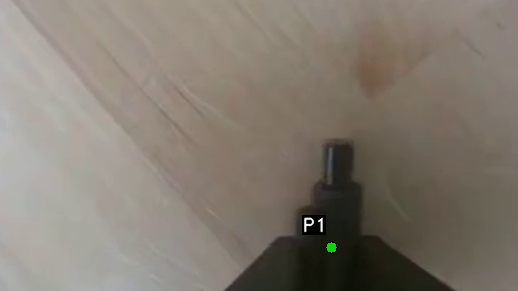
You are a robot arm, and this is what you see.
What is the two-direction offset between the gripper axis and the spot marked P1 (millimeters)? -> Left 2 mm / up 7 mm.
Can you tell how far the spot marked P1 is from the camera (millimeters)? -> 99 mm.
